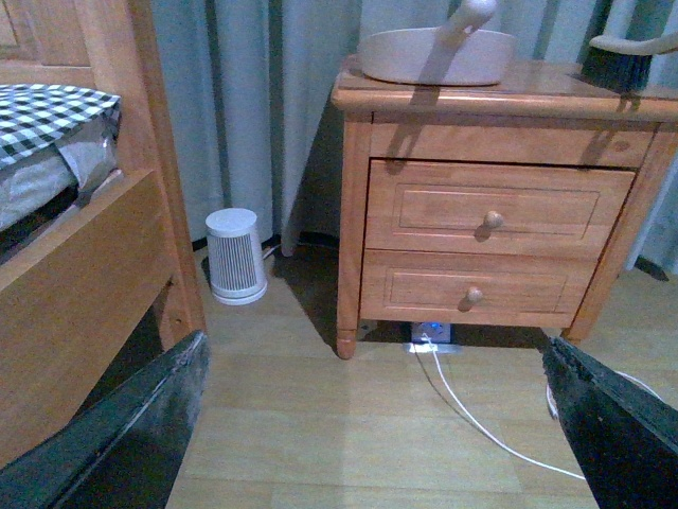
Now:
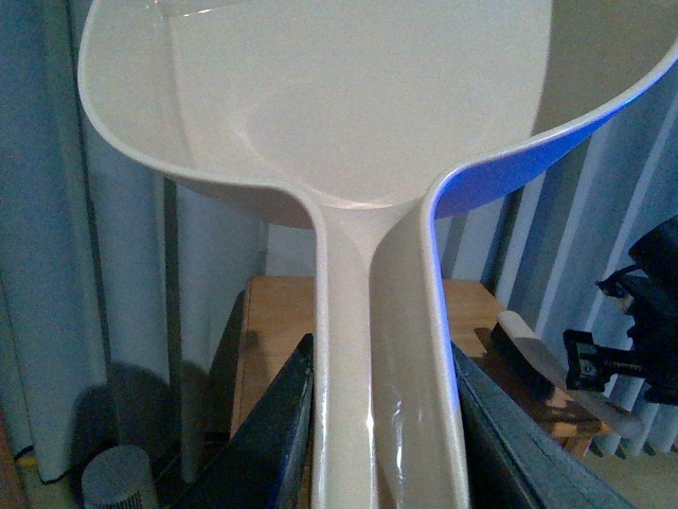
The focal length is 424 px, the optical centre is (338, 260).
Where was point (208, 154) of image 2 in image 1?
out of view
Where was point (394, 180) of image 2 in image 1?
out of view
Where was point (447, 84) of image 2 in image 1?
out of view
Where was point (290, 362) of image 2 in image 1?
on the gripper
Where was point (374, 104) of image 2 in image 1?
out of view
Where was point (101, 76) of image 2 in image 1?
out of view
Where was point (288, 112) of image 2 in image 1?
out of view
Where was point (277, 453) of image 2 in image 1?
on the gripper
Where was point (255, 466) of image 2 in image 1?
on the gripper
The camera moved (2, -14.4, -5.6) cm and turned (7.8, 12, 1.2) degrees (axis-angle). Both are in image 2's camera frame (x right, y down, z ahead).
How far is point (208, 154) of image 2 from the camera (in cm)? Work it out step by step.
Same point in image 1: out of view, so can't triangulate
Depth: about 18.6 cm
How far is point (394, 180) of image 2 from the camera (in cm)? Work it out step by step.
Same point in image 1: out of view, so can't triangulate
Depth: about 16.7 cm
